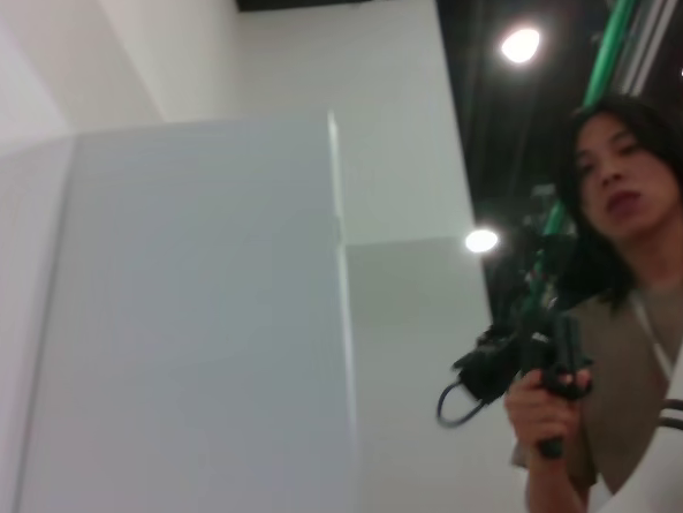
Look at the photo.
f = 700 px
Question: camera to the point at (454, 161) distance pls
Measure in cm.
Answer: 204.7 cm.

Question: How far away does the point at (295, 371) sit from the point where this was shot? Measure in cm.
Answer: 79.5 cm.

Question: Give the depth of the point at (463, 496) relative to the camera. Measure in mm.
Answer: 1529 mm.

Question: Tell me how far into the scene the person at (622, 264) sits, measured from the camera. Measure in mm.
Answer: 1046 mm.

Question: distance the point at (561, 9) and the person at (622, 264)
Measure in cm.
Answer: 274.5 cm.

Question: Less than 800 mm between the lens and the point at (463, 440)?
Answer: No.

